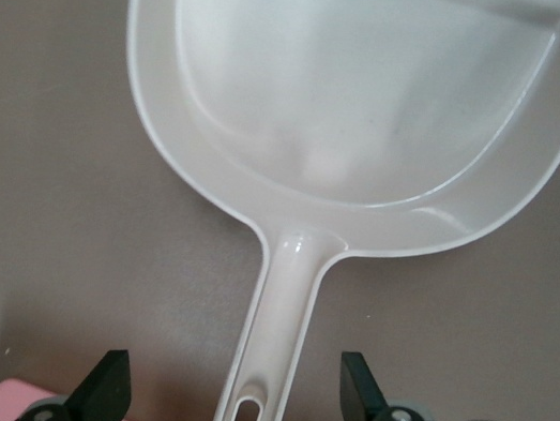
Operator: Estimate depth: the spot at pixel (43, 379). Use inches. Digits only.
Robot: 11.2
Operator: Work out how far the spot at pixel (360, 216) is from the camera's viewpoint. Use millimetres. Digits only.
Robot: 236
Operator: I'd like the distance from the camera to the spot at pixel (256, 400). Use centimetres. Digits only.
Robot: 20.0
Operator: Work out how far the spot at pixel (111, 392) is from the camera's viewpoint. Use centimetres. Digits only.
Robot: 13.3
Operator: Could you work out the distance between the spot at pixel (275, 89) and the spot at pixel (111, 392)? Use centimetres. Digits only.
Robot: 17.8
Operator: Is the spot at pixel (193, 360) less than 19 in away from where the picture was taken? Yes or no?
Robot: Yes.
